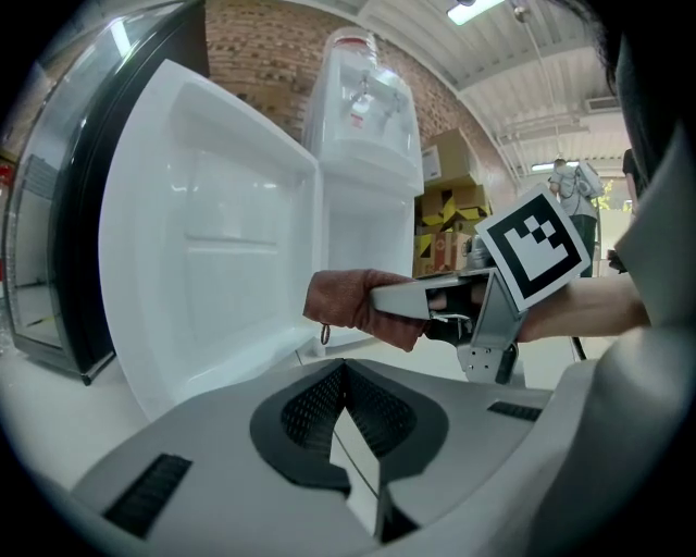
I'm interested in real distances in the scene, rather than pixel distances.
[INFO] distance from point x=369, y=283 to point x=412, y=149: 0.458 m.
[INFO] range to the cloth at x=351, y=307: 0.177 m.
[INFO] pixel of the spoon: No spoon in view.
